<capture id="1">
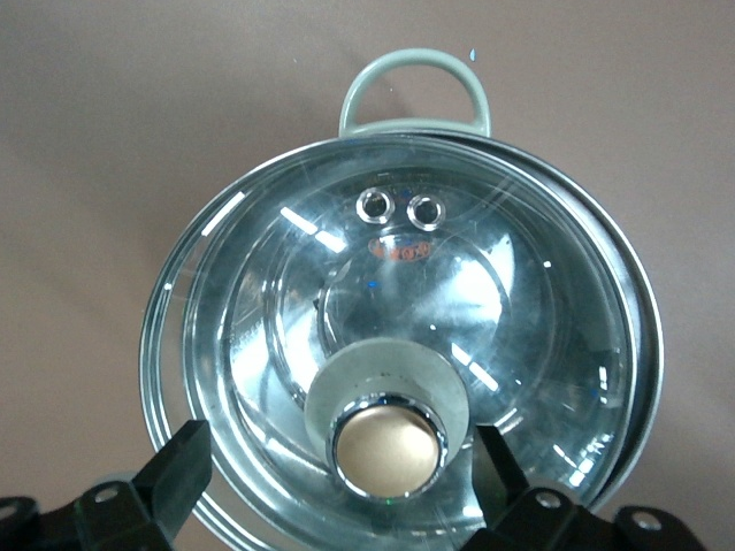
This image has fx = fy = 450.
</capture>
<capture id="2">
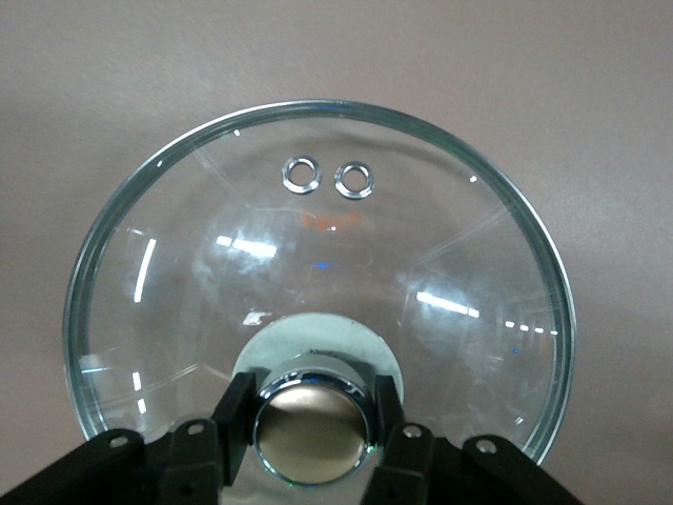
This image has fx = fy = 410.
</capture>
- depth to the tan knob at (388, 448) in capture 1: 15.7cm.
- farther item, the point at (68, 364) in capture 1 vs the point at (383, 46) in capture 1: The point at (68, 364) in capture 1.
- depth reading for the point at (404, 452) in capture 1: 15.8cm.
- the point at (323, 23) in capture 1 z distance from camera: 31.7cm.
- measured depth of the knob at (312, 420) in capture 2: 13.4cm.
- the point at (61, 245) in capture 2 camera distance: 23.9cm.
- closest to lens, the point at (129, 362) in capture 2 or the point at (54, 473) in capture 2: The point at (54, 473) in capture 2.
